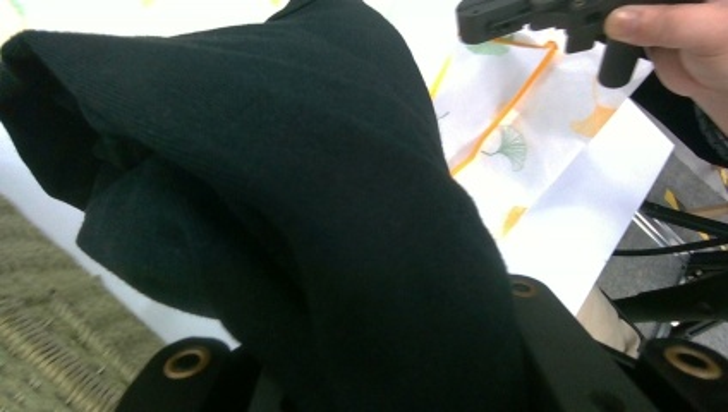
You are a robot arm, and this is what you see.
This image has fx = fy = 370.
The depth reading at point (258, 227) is 61 millimeters.
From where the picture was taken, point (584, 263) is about 403 millimeters away.
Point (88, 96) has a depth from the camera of 61 millimeters.
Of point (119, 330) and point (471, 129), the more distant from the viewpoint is point (471, 129).
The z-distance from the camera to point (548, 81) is 408 millimeters.
